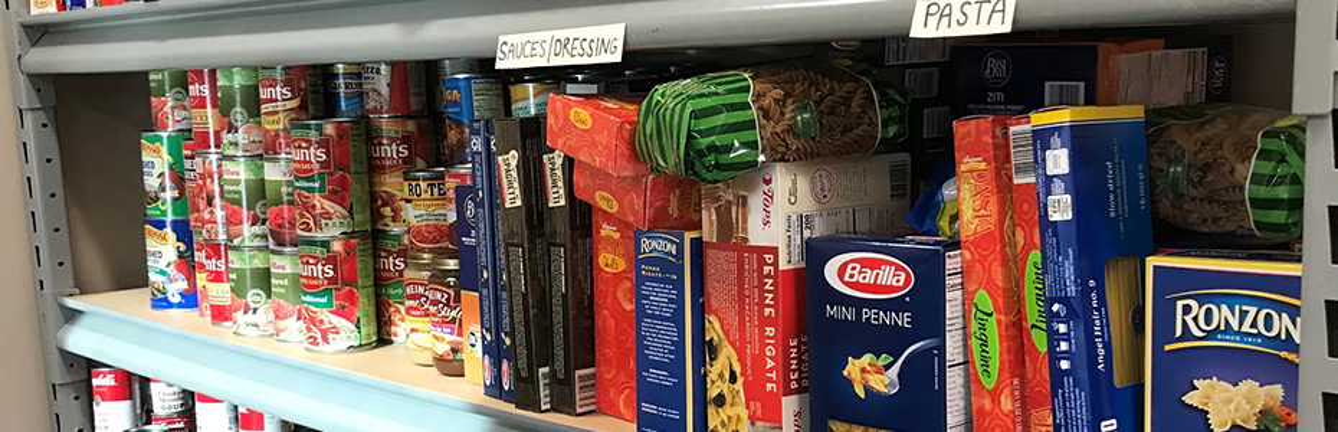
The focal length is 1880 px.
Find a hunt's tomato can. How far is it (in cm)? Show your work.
Location: (337, 293)
Opposite edges: (334, 236), (341, 350)
Size in the image = √((341 - 334)² + (350 - 236)²) = 114 px
True size ≈ 12.2 cm
Distance from the camera = focal length × true size / size in the image = 1880 × 12.2 / 114 = 201.2 cm
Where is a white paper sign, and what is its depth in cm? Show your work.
Location: (561, 48)
Opposite edges: (497, 54), (625, 38)
Size in the image = √((625 - 497)² + (54 - 38)²) = 129 px
True size ≈ 10.6 cm
Distance from the camera = focal length × true size / size in the image = 1880 × 10.6 / 129 = 154.5 cm
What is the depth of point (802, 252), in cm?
146.5
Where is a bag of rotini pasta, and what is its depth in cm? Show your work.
Location: (766, 117)
Opposite edges: (636, 134), (904, 100)
Size in the image = √((904 - 636)² + (134 - 100)²) = 270 px
True size ≈ 20.7 cm
Distance from the camera = focal length × true size / size in the image = 1880 × 20.7 / 270 = 144.1 cm
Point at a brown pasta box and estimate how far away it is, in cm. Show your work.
Location: (525, 255)
Opposite edges: (517, 120), (534, 411)
Size in the image = √((534 - 517)² + (411 - 120)²) = 291 px
True size ≈ 26.0 cm
Distance from the camera = focal length × true size / size in the image = 1880 × 26.0 / 291 = 168.0 cm
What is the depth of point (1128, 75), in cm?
145.6
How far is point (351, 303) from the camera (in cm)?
202.0
